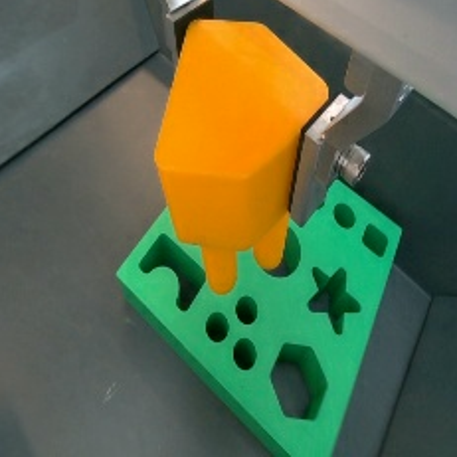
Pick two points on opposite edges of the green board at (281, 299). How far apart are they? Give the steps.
True span ≈ 24.2 cm
Endpoints: (200, 377), (374, 212)
Apparent span = √((374 - 200)² + (377 - 212)²) = 240 px
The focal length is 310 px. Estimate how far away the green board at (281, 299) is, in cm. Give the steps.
Distance = focal length · true span / apparent span = 310 · 24.2 / 240 = 31.3 cm
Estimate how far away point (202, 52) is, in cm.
12.5
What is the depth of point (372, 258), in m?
0.341
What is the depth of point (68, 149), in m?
0.420
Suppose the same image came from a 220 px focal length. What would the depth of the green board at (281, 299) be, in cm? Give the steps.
Distance = focal length · true span / apparent span = 220 · 24.2 / 240 = 22.2 cm
